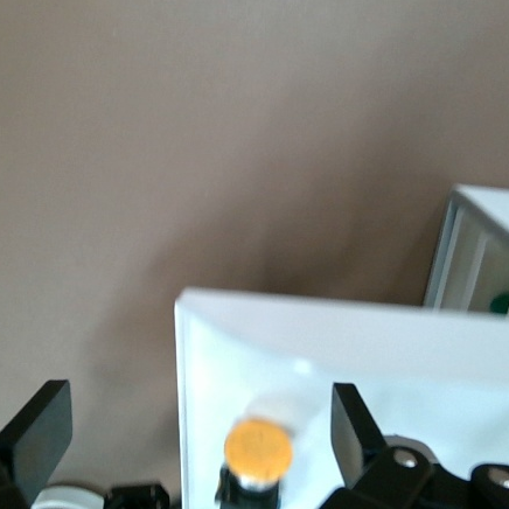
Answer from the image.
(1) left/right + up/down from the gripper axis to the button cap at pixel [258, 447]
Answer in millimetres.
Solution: In the gripper's frame, pointing the fingers straight at the button cap at pixel [258, 447] calls for a shift of 25 millimetres to the right and 73 millimetres down.
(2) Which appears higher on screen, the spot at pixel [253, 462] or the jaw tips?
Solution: The jaw tips are higher in the photo.
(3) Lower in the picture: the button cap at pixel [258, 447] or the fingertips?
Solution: The button cap at pixel [258, 447] is lower in the picture.
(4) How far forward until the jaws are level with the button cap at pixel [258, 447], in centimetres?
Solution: For the fingertips to be even with the button cap at pixel [258, 447], the arm must advance 8.2 centimetres.
